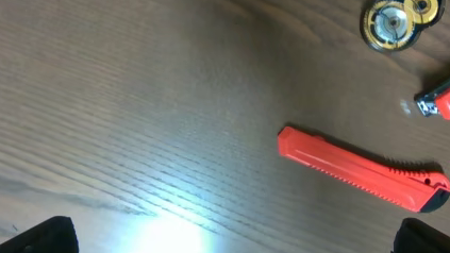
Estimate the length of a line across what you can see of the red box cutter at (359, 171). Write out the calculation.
Physical span ≈ 14.5 cm
Edge pixels: (279, 147), (447, 198)
Span in the image = √((447 − 279)² + (198 − 147)²) = 176 px
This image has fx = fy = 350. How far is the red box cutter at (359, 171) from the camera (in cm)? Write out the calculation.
Depth = focal length × physical span / span in the image = 350 × 14.5 / 176 = 28.8 cm
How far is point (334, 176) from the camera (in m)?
0.285
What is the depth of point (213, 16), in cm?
28.7
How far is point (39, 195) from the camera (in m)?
0.287
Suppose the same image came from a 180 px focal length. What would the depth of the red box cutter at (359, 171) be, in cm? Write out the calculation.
Depth = focal length × physical span / span in the image = 180 × 14.5 / 176 = 14.8 cm
